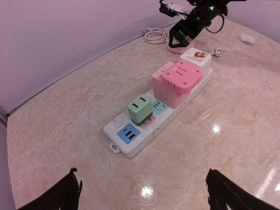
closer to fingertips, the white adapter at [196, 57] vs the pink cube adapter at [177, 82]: the pink cube adapter
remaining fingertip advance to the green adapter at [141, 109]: 17 cm
